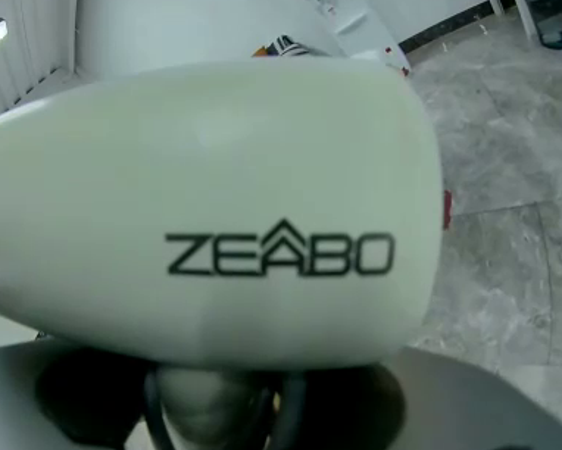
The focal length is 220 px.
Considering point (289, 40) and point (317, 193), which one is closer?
point (317, 193)

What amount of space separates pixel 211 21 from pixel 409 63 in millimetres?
1528

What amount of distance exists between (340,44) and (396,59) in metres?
0.337

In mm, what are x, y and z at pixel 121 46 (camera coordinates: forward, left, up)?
(1593, 1638, 2011)

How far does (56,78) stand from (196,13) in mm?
2412

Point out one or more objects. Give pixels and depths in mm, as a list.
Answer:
- hair dryer (202, 221): 37 mm

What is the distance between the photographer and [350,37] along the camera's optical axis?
1.084 metres

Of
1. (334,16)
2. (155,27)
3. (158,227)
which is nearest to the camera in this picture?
(158,227)

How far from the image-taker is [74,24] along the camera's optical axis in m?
1.232

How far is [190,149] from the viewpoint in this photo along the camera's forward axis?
3.6 cm

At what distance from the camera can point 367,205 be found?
0.041 m

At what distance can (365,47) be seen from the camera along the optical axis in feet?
3.614

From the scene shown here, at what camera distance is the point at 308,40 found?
1406 millimetres

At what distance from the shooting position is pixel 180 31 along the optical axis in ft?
4.769

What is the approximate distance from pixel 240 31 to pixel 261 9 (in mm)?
257

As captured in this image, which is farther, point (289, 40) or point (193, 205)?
point (289, 40)

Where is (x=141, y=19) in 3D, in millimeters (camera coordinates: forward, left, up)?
(1345, 1195, 1990)

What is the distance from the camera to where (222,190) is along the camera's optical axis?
3.7 cm
